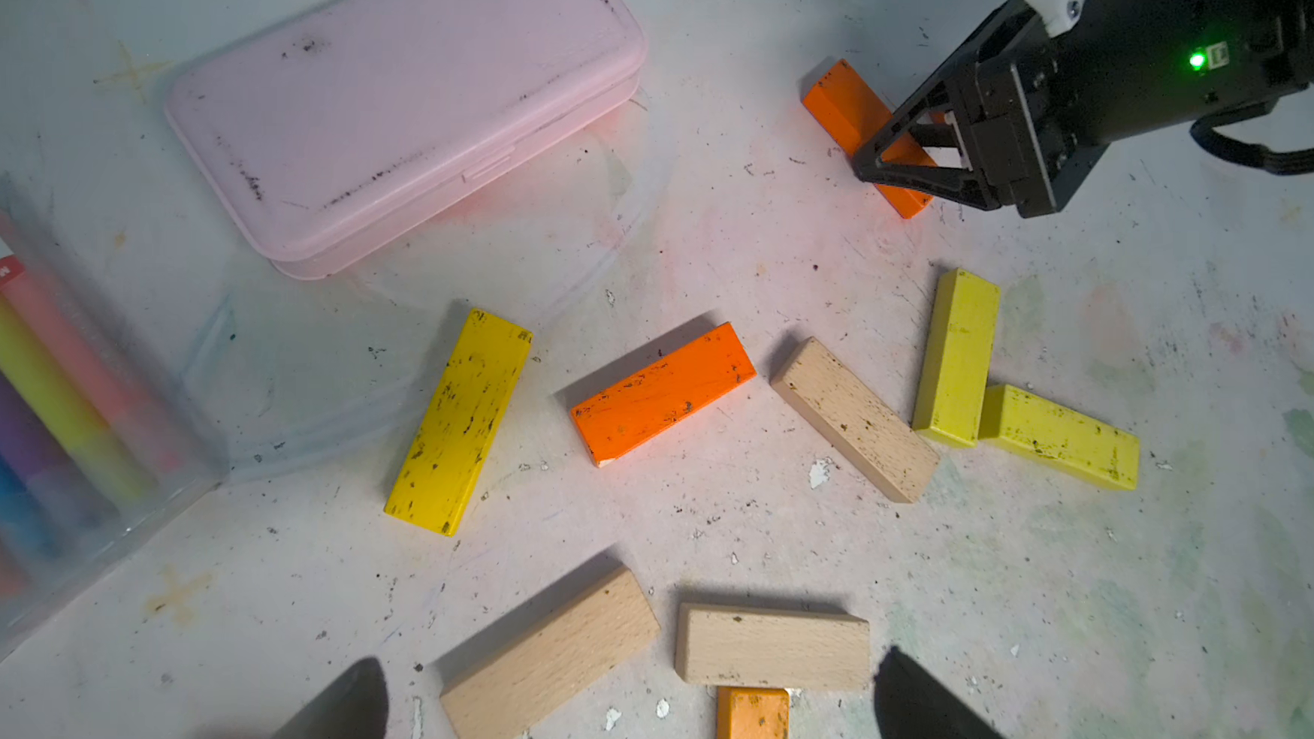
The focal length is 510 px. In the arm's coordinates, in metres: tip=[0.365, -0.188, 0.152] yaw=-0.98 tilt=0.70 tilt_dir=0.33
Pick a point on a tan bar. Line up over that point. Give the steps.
Tan bar: pixel (549, 663)
Spot straight below the gripper: (567, 561)
Offset right in the picture ≈ -0.007 m
Offset up in the picture ≈ -0.036 m
Picture right, in the arm's axes = (cos(yaw), sin(yaw)) = (cos(-0.98), sin(-0.98)) = (0.557, -0.830)
Picture up, in the arm's axes = (-sin(yaw), cos(yaw)) = (0.830, 0.557)
Move = offset right * picture right + offset up * picture up = -0.007 * (0.557, -0.830) + (-0.036) * (0.830, 0.557) = (-0.034, -0.014) m
New position = tip + move = (0.365, -0.188) + (-0.034, -0.014) = (0.331, -0.202) m
Length of the move = sqrt((-0.034)^2 + (-0.014)^2) = 0.037 m
Lined up to begin with (within 0.02 m)? 0.037 >= 0.02, so no
